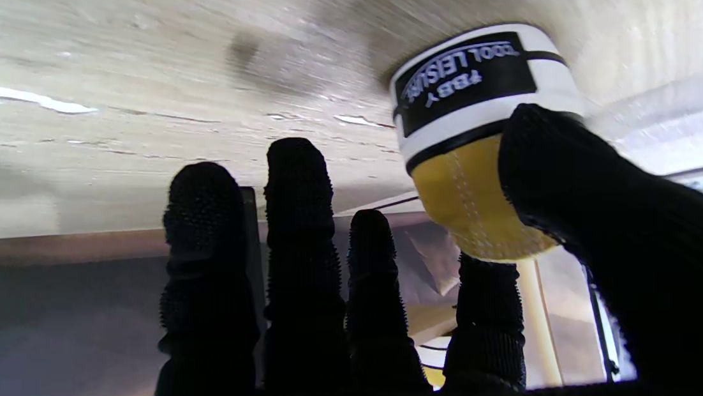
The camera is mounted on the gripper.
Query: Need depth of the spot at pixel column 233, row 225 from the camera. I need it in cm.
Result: 9.1 cm
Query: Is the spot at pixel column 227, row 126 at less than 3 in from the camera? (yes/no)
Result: no
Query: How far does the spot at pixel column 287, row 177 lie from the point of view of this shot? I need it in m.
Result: 0.099 m
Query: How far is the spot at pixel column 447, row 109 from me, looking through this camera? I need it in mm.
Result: 102 mm
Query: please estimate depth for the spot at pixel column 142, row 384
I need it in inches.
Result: 15.4 in
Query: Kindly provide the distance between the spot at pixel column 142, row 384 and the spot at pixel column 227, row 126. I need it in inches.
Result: 14.9 in
